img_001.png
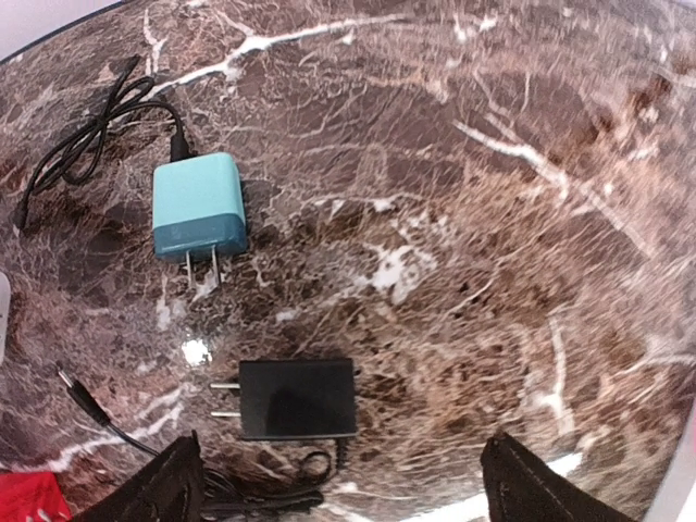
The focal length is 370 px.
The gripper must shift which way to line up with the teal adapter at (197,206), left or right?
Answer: left
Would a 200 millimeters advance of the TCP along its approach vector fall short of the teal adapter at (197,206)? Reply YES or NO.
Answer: NO
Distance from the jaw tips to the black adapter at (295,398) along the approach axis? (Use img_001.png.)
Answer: approximately 47 millimeters
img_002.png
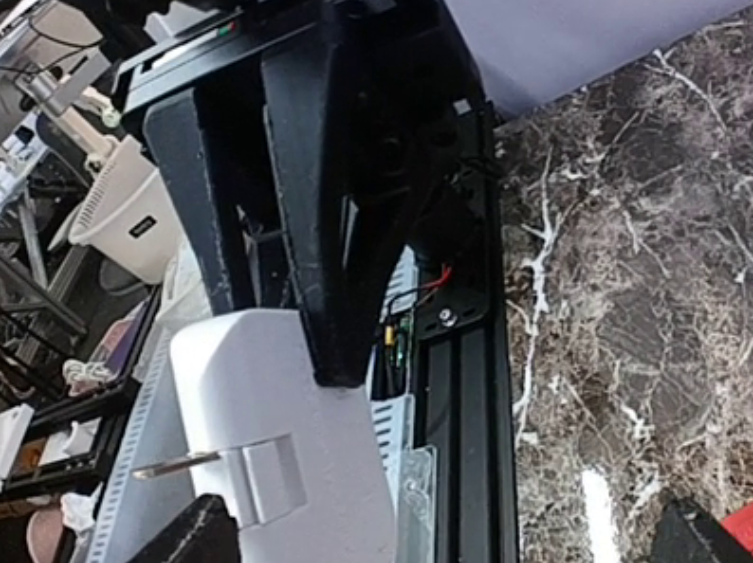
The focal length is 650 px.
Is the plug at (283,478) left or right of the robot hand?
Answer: left
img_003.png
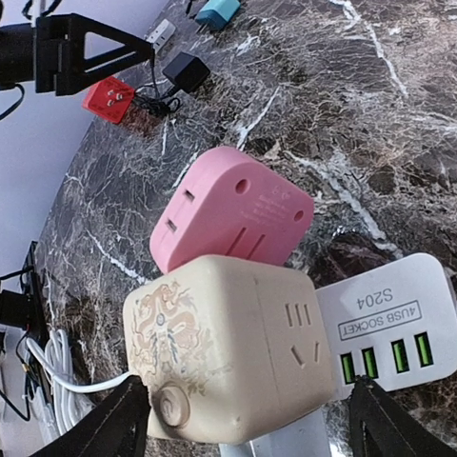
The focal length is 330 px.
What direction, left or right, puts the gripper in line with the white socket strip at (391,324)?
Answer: right
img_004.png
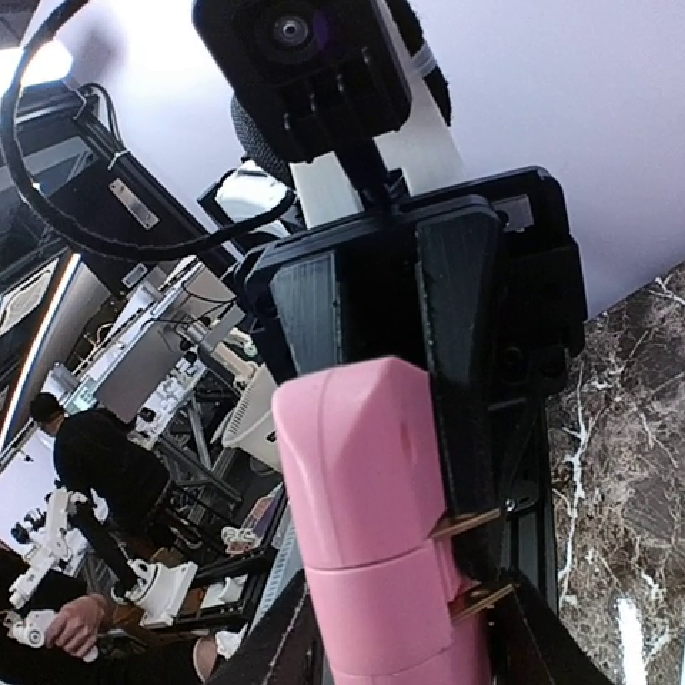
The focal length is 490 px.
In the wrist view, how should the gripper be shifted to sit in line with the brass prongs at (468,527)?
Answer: right 9 millimeters, then up 29 millimeters
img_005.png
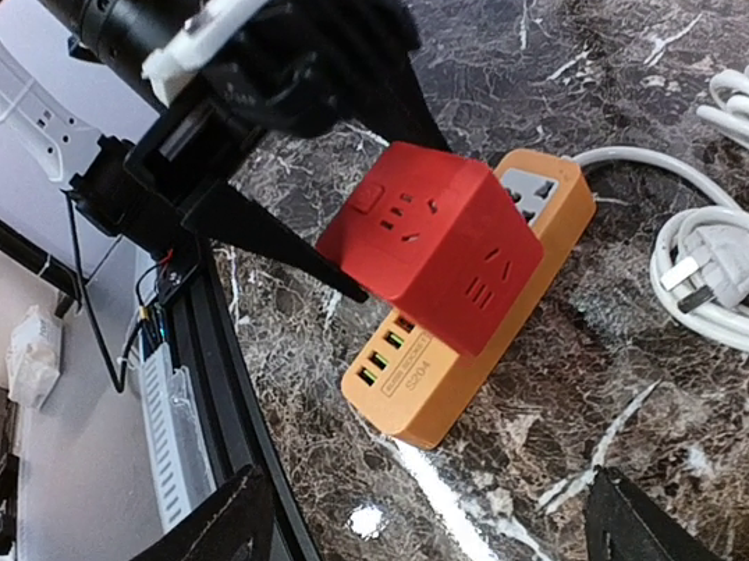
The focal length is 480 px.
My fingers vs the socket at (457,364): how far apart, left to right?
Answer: right 11 millimeters
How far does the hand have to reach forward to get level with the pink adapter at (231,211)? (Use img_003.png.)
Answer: approximately 47 millimeters
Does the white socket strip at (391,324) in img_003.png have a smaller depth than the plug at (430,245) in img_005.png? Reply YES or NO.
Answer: YES
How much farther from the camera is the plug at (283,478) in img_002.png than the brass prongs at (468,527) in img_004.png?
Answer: 33 millimeters
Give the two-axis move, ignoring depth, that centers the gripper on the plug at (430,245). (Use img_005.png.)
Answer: left 0 millimeters, then up 21 millimeters
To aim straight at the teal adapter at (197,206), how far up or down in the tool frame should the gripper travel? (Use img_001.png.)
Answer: up 46 millimeters
